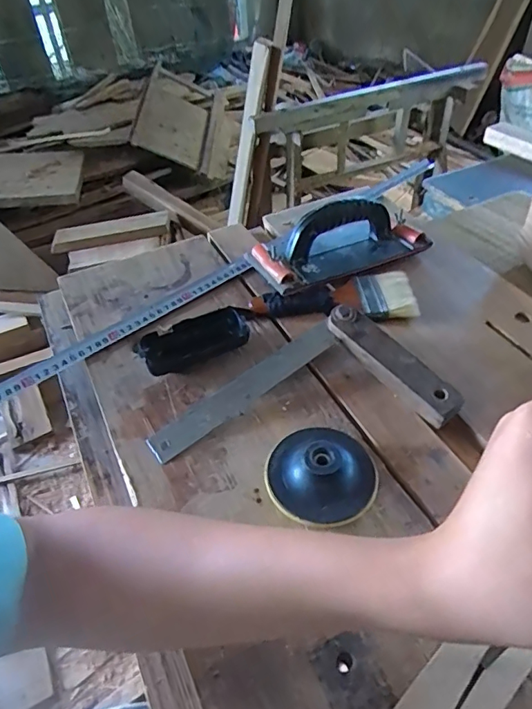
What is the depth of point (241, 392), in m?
0.459
